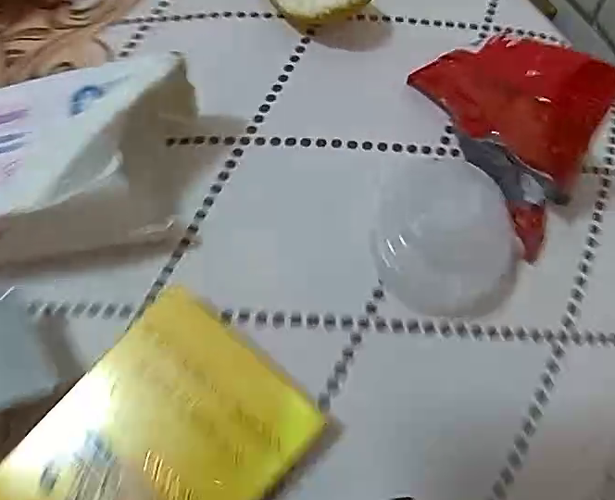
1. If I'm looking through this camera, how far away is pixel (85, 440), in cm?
12.8 centimetres.
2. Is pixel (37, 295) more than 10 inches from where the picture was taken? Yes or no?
No.
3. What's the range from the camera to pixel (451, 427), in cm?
14.6 centimetres.
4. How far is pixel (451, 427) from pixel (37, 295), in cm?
12.4 centimetres.
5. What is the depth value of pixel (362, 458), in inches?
5.6 inches.
